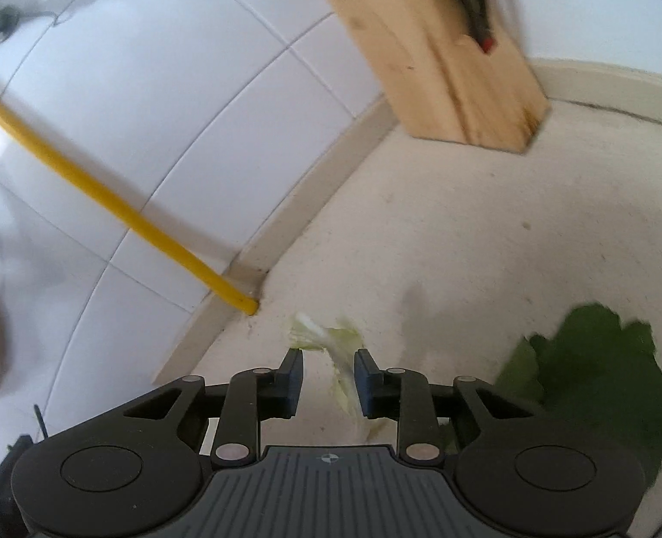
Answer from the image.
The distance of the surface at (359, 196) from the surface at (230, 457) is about 32.8 centimeters.
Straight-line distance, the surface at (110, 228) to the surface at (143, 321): 12.5 centimeters.
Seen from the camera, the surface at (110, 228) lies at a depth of 29.5 centimeters.
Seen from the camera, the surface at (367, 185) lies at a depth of 35.3 centimeters.
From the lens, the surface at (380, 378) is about 9.4 centimeters away.
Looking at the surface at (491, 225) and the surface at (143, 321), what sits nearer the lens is the surface at (491, 225).
